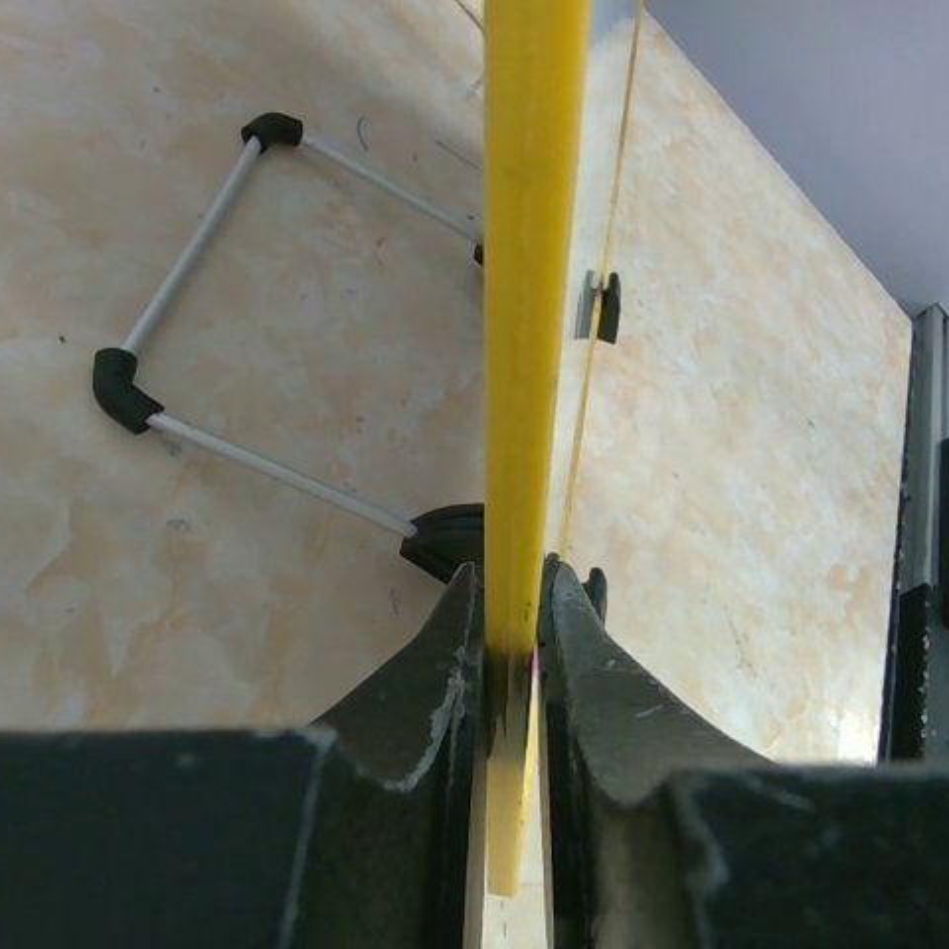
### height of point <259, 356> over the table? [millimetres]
0mm.

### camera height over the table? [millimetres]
213mm.

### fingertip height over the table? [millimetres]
106mm.

